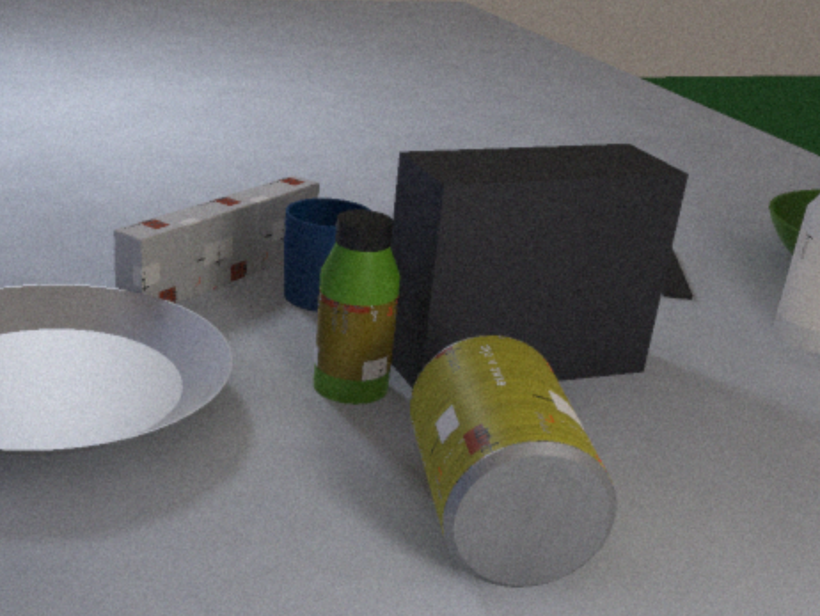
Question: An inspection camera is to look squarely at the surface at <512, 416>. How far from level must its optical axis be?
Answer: roughly 77°

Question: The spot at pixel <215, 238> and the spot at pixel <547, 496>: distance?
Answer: roughly 357 mm

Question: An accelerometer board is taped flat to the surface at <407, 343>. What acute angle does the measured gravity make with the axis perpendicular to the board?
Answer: roughly 90°

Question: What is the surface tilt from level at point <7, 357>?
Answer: roughly 0°

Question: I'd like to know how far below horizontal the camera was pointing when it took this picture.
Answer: roughly 23°

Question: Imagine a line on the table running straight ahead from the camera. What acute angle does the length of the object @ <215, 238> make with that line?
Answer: roughly 32°

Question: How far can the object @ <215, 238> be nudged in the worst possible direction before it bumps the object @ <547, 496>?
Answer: roughly 224 mm

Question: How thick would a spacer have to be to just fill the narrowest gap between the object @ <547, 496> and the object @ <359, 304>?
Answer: roughly 62 mm

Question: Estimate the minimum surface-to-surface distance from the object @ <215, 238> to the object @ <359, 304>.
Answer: roughly 130 mm

